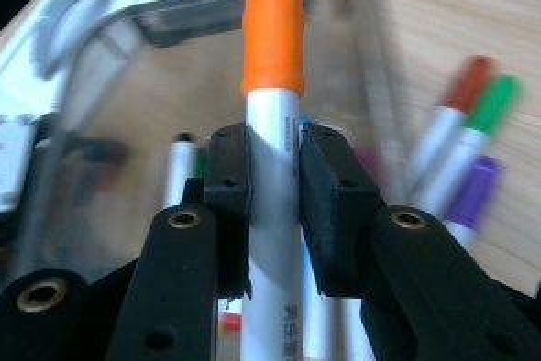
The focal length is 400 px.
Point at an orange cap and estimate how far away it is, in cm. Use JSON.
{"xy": [274, 15], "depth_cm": 11.5}
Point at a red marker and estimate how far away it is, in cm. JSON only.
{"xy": [463, 94], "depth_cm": 25.6}
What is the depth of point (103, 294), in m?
0.066
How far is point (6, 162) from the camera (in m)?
0.222
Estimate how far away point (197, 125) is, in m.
0.333
